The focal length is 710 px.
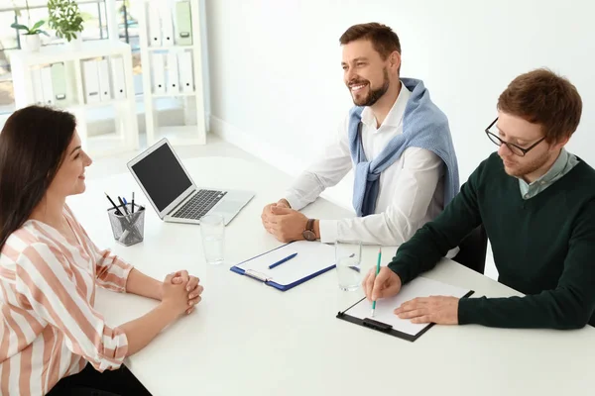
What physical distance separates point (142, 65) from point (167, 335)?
12.3 feet

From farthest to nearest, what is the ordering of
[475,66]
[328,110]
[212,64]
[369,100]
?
1. [212,64]
2. [328,110]
3. [475,66]
4. [369,100]

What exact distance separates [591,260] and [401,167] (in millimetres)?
846

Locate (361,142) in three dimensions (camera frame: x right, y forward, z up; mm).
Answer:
(236, 2635, 207)

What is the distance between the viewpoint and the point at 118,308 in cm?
184

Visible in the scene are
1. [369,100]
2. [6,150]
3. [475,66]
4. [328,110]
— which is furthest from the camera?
[328,110]

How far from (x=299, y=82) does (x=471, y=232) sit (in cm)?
260

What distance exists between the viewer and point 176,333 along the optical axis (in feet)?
5.64

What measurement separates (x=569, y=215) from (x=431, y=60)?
1809 mm

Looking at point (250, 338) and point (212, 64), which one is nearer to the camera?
point (250, 338)

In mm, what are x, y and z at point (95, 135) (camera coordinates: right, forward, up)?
(-1557, 5500, 486)

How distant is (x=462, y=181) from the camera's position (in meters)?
3.43

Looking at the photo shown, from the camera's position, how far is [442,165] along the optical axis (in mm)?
2387

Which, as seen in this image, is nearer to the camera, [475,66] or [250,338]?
[250,338]

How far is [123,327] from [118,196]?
835 mm

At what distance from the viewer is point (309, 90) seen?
4492mm

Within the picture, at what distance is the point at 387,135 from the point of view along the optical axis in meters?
2.55

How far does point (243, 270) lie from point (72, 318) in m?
0.58

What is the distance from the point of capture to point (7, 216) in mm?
1586

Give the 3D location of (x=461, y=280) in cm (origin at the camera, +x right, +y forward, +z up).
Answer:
(45, 195, -23)

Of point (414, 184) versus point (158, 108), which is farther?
point (158, 108)

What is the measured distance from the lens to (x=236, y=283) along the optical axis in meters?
1.95

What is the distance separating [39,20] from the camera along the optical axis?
5.10 meters
